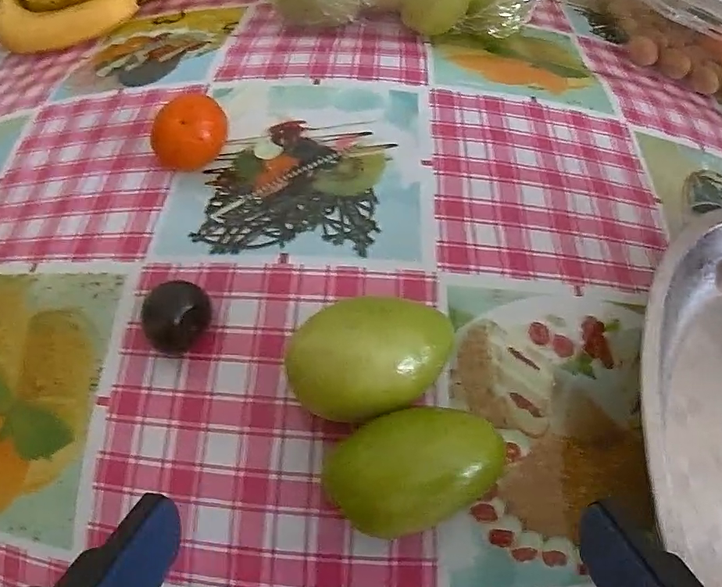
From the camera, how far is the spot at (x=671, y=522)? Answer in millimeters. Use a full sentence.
In camera coordinates, the spot at (x=671, y=522) has a depth of 111 millimeters.
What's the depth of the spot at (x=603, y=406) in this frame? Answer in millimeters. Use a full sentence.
The spot at (x=603, y=406) sits 165 millimeters from the camera.
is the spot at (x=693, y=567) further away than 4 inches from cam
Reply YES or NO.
YES
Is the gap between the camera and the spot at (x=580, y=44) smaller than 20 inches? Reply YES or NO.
YES
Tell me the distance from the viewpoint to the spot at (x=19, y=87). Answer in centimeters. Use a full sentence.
In this image, the depth of the spot at (x=19, y=87) is roughly 27.3 centimeters.
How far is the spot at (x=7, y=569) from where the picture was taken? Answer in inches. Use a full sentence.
The spot at (x=7, y=569) is at a depth of 4.8 inches.
